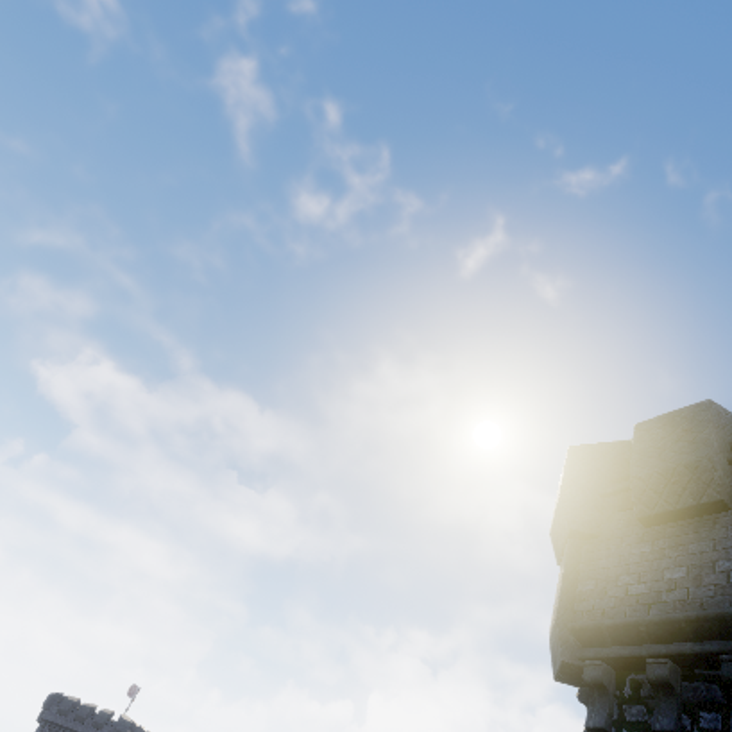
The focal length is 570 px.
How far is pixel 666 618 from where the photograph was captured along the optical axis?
22.9 feet

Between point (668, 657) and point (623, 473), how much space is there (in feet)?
10.9

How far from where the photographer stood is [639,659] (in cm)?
712

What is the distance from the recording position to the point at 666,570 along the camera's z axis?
296 inches

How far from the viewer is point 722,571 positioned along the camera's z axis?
22.5ft

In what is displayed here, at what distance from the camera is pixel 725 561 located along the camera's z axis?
22.7 feet

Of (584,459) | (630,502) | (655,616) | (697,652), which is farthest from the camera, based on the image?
(584,459)

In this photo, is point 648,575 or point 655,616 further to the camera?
point 648,575

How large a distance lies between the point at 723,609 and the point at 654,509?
1808mm

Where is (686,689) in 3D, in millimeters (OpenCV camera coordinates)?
(4166, 4240, 6684)

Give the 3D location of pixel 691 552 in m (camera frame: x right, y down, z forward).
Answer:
(4.63, 2.68, 7.39)

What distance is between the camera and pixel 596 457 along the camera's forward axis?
32.9 feet

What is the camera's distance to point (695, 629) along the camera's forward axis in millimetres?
6687

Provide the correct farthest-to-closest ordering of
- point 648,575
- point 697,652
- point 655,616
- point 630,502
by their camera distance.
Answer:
1. point 630,502
2. point 648,575
3. point 655,616
4. point 697,652

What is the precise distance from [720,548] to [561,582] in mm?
2551

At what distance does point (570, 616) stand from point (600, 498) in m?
2.14

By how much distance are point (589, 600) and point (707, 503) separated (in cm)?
231

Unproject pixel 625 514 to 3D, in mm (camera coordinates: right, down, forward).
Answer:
(4314, 2506, 8800)

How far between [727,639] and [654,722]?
1410 millimetres

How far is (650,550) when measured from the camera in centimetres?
796

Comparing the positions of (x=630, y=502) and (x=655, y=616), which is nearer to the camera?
(x=655, y=616)

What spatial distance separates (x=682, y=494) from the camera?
776cm
